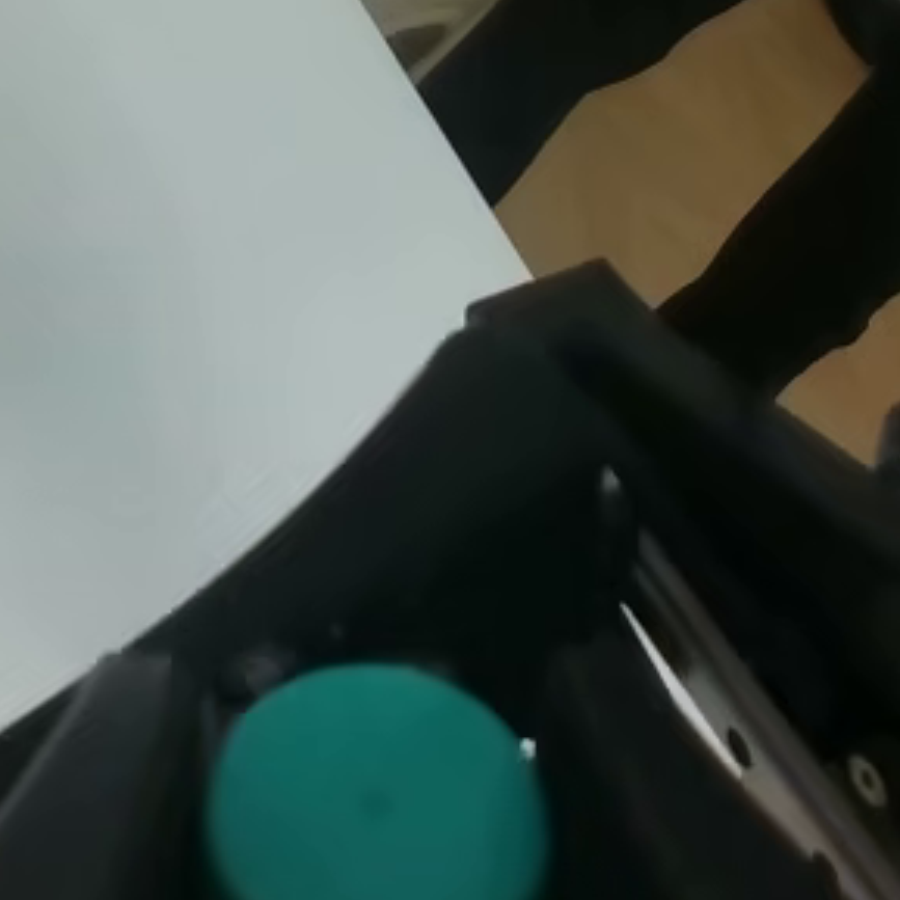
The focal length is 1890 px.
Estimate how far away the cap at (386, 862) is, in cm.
10.0
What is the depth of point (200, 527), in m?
0.466
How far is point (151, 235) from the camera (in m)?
0.497
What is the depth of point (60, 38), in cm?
50.2
